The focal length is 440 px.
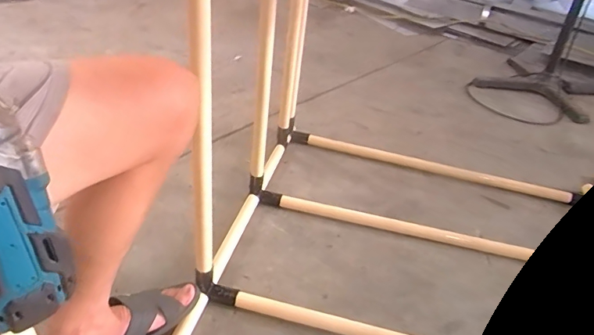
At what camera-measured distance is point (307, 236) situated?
3.198 feet

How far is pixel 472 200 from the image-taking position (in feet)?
3.723

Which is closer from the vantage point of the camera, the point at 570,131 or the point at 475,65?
the point at 570,131

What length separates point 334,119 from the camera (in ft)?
4.719

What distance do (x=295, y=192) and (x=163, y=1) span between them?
173.0cm

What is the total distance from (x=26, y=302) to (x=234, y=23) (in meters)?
1.952

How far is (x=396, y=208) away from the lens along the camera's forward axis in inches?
42.20

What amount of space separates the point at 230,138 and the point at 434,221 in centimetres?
61.7

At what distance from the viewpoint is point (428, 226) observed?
38.81 inches

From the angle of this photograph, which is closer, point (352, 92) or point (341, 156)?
point (341, 156)

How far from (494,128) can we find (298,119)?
2.203 feet

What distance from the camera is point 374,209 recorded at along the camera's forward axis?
1.051m

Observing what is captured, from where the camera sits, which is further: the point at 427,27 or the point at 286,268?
the point at 427,27

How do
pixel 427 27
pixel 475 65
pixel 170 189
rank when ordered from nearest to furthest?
pixel 170 189 < pixel 475 65 < pixel 427 27

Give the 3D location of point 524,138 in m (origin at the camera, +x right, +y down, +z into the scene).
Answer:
(0.751, -0.094, 1.459)

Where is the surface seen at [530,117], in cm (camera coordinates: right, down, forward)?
(82.8, -17.6, 157.2)

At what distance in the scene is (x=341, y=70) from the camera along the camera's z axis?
69.61 inches

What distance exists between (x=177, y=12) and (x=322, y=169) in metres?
1.595

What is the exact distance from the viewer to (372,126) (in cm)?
142.8

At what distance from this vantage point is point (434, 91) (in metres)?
1.684

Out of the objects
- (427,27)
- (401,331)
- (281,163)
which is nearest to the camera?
(401,331)

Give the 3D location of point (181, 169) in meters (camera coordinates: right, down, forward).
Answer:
(-0.291, 0.005, 1.117)

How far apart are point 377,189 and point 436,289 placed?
13.22 inches
